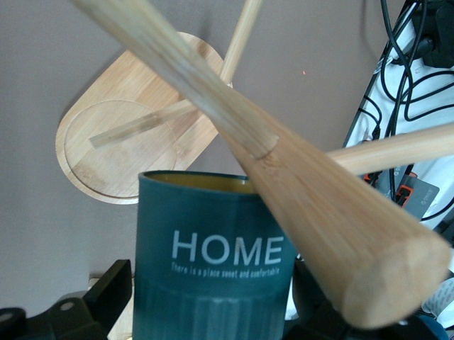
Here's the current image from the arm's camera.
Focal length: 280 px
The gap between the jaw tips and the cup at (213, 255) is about 3.0 in.
